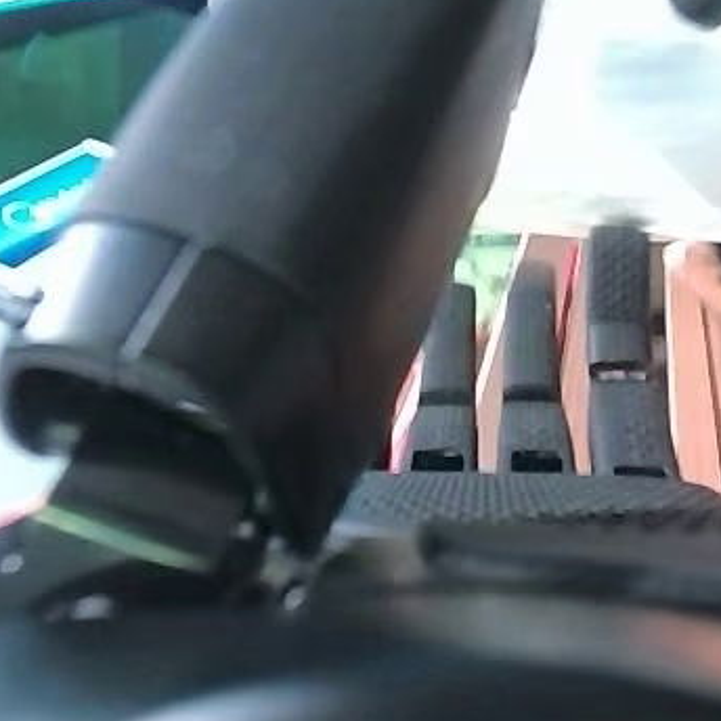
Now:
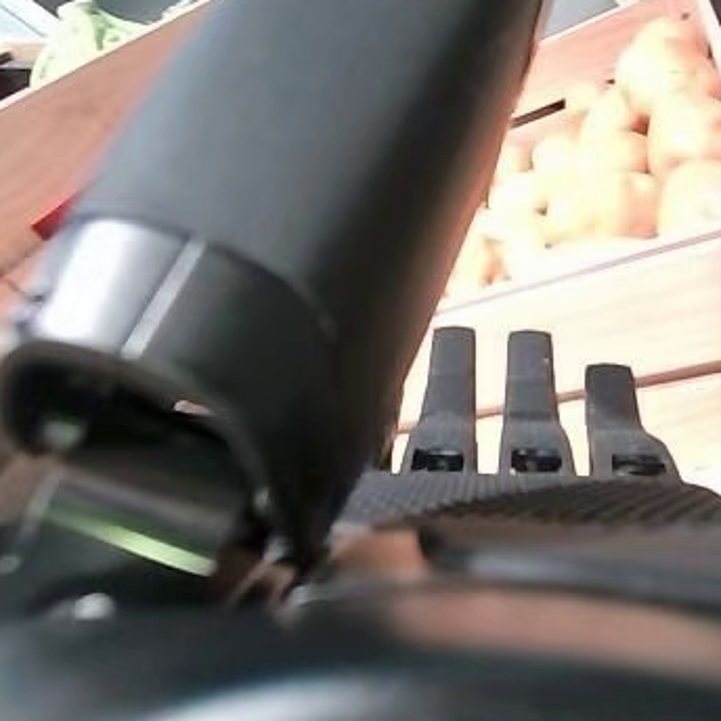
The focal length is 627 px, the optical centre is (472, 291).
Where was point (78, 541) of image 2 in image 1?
on the gripper
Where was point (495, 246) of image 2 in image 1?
out of view
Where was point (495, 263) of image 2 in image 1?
out of view
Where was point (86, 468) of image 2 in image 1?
on the gripper
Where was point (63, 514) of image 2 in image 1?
on the gripper
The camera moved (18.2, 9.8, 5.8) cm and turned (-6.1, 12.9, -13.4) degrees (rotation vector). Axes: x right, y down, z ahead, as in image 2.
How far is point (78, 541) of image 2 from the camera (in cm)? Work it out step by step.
In image 1: it moves with the camera, so can't triangulate
Estimated depth ≈ 5.1 cm
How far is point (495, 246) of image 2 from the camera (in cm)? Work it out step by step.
In image 1: out of view, so can't triangulate
Estimated depth ≈ 51.5 cm
